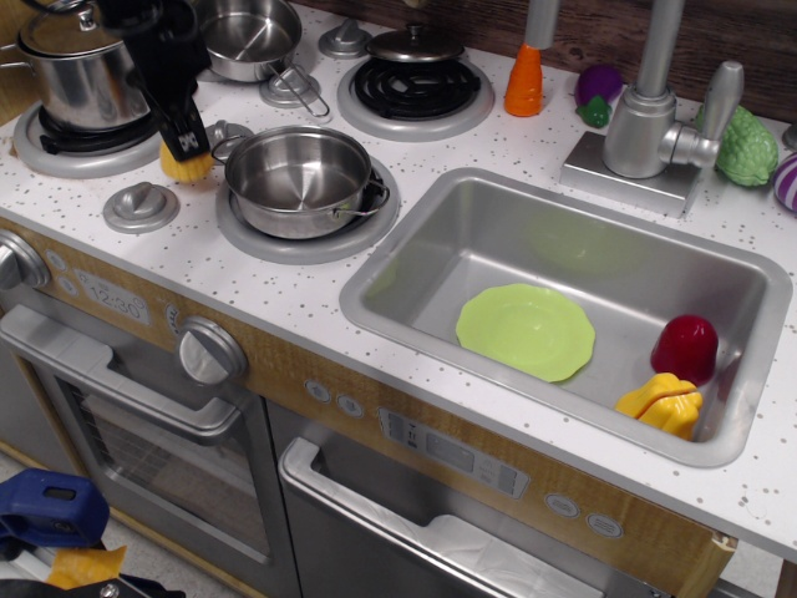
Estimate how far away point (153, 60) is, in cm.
47.9
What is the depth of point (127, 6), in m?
0.449
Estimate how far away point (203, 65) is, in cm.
49.7
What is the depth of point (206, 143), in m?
0.526
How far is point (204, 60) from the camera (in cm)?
49.5
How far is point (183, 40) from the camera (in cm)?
47.8
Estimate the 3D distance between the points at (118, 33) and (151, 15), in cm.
2.2
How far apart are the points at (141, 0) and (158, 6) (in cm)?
1.7
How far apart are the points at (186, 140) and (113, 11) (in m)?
0.085
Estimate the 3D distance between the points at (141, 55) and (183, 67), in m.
0.029
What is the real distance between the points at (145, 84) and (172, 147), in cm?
4.5
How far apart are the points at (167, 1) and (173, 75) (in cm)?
4.5
